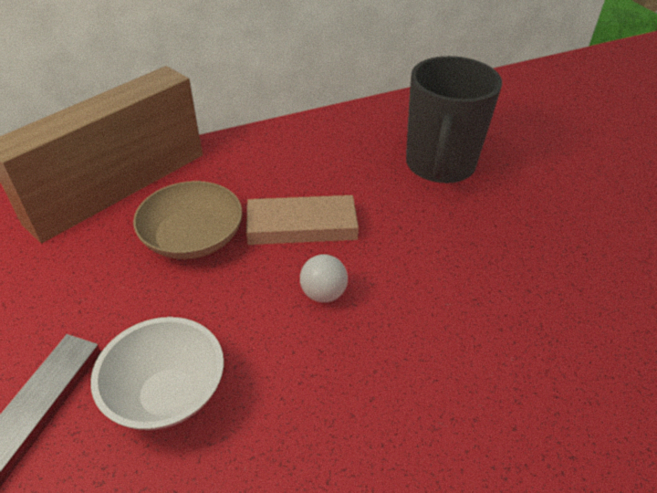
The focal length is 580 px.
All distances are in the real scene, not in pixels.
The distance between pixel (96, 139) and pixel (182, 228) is 11.8 centimeters.
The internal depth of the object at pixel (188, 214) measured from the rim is 2.3 centimeters.
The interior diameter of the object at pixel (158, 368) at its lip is 8.7 centimeters.
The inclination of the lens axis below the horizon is 45 deg.
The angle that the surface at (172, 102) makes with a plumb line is 0 deg.
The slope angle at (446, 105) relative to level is 88 deg.
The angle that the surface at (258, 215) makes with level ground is 0 deg.
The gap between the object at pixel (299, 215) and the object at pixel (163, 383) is 12.8 centimeters.
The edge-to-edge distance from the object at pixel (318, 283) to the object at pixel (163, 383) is 9.4 centimeters.
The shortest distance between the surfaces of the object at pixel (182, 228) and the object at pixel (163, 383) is 7.9 centimeters.
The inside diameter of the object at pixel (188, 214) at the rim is 10.0 centimeters.
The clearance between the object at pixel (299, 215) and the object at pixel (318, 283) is 4.7 centimeters.
